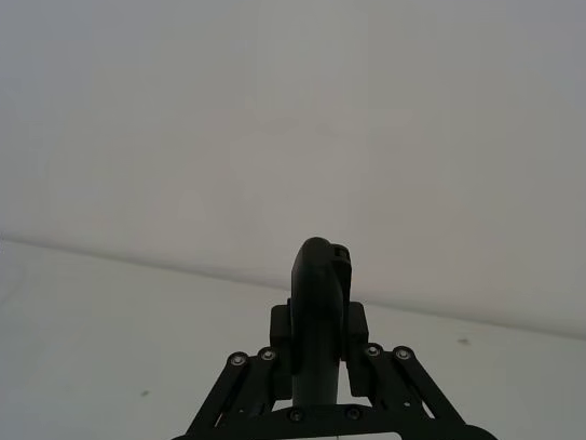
Tell me if the spot at pixel (x=360, y=215) is farther away than the spot at pixel (x=124, y=381). (yes/no)
Answer:
yes
Say the depth of the spot at pixel (x=151, y=249).
Answer:
19.7 in
Which is further off, the spot at pixel (x=541, y=62) or the spot at pixel (x=439, y=169)?
Answer:
the spot at pixel (x=439, y=169)
camera to the spot at pixel (x=114, y=147) longer than camera to the spot at pixel (x=317, y=72)? (yes/no)
Answer:
yes
what's the real distance the spot at pixel (x=541, y=62) to the spot at pixel (x=439, y=169)
Answer:
4.8 in
Quick check: how far is the spot at pixel (x=360, y=215) from the spot at pixel (x=151, y=249)?
Answer:
9.7 in
